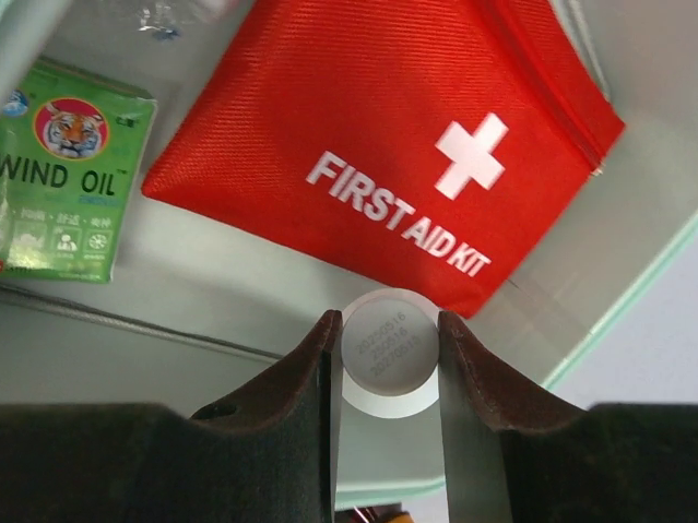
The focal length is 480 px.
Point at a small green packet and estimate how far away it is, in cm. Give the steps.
Location: (51, 171)
Edge pixels: (24, 276), (79, 69)
Size in pixels = √((79 - 24)² + (276 - 69)²) = 214 px
True size ≈ 5.4 cm
Distance = focal length × true size / size in pixels = 480 × 5.4 / 214 = 12.1 cm
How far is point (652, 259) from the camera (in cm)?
23.4
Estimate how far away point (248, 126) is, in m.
0.139
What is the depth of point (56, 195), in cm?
11.7
